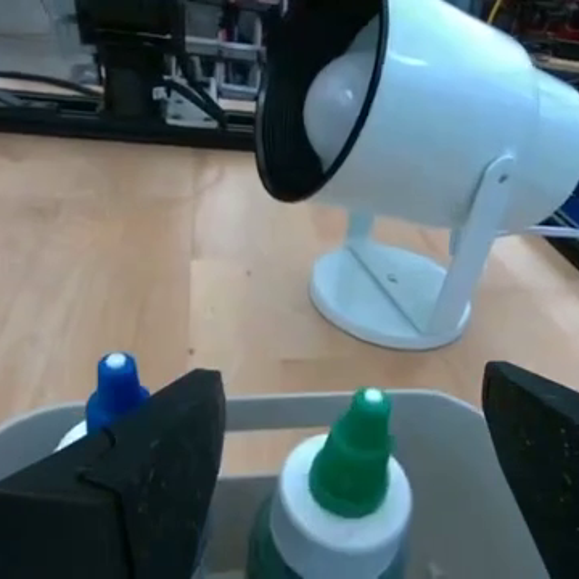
how much to move the arm left or right and up or down so it lines up with the green-tipped bottle near (348, 473)

left by 0.3 centimeters, down by 0.8 centimeters

What depth does the camera see the green-tipped bottle near (348, 473) at?

9.3 centimeters

